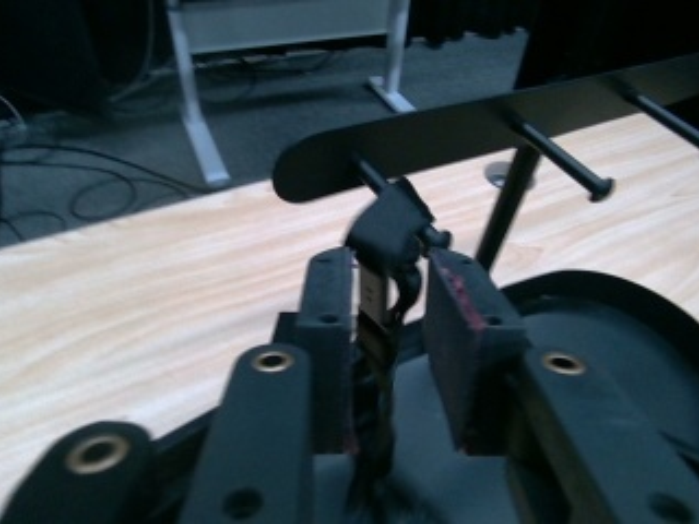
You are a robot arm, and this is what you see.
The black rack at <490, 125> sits 16.2 cm from the camera.
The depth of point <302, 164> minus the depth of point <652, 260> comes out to -26.0 cm.
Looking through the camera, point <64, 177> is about 137.8 cm away.
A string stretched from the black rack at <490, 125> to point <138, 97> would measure 182.4 cm.
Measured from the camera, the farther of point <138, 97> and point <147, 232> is point <138, 97>.
